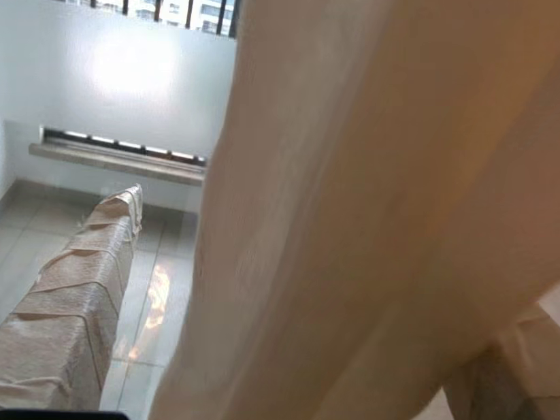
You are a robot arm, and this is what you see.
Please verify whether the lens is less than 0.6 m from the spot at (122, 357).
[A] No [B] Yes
A
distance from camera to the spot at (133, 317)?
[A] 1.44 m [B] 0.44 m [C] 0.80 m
A
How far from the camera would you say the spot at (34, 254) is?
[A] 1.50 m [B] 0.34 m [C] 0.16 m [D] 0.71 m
A
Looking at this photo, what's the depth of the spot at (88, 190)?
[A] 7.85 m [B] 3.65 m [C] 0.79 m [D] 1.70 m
D
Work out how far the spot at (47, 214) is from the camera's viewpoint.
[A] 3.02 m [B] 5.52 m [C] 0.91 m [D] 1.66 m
D
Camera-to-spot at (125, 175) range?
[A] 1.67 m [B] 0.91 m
A
